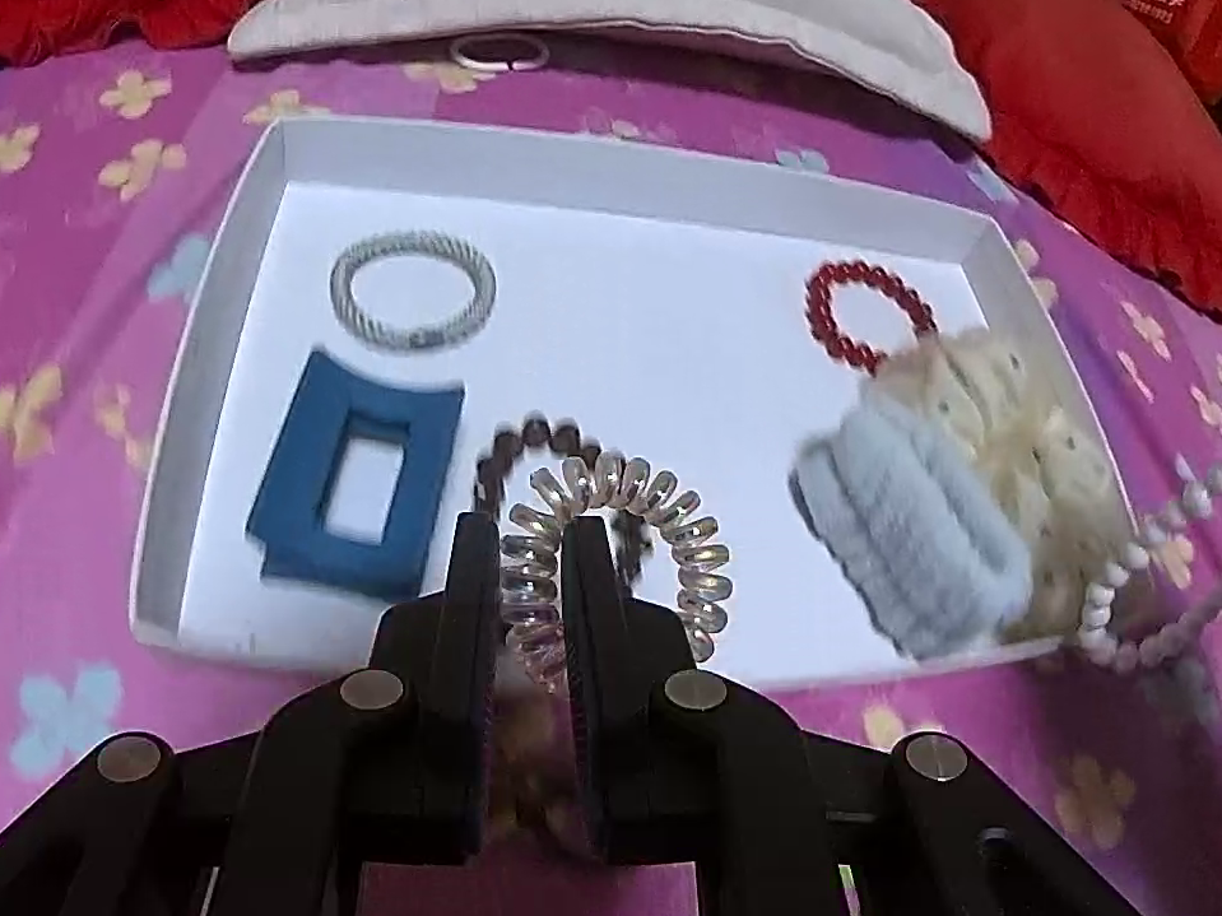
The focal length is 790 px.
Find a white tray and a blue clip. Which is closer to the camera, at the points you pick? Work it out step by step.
White tray: pixel (650, 273), depth ~ 30.8 cm
Blue clip: pixel (339, 404), depth ~ 21.7 cm
Depths: 21.7 < 30.8
Closer: blue clip
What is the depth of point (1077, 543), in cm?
22.4
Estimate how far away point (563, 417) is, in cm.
25.8
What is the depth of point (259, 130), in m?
0.320
